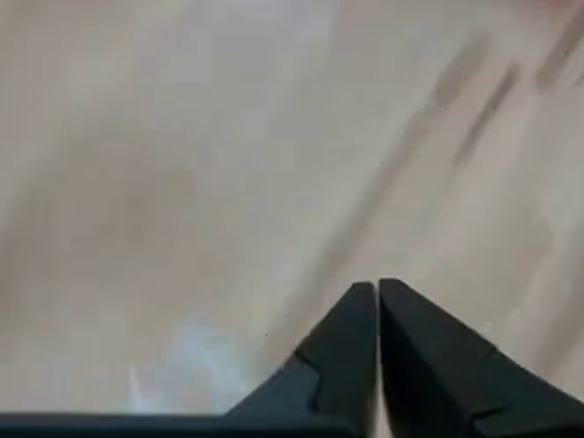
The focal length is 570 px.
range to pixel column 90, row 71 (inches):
7
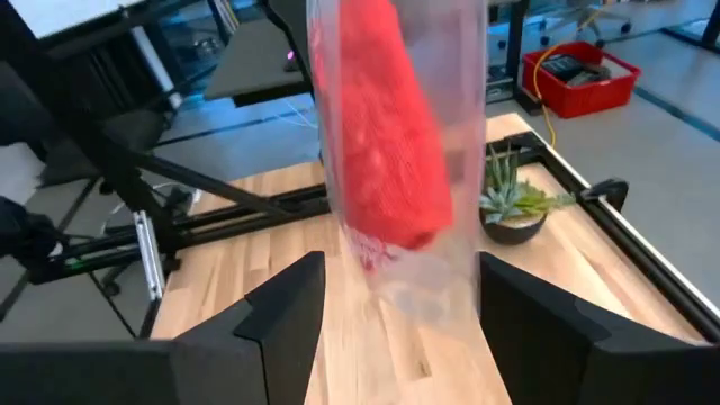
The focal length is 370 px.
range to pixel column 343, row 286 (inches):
23
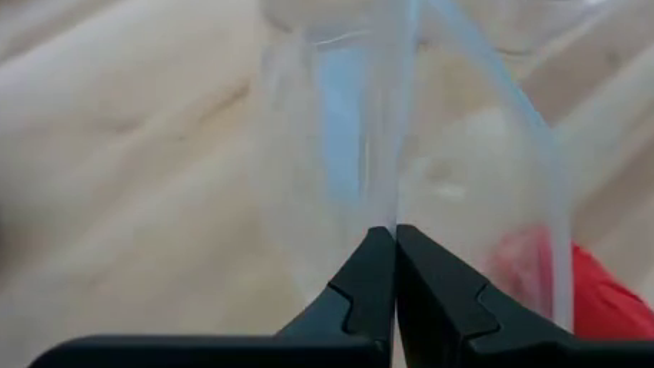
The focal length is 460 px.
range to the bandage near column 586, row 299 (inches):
11
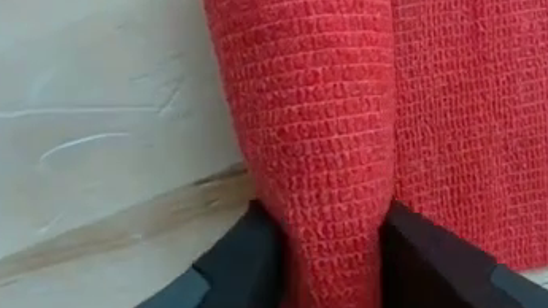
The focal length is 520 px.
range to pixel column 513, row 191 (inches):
5
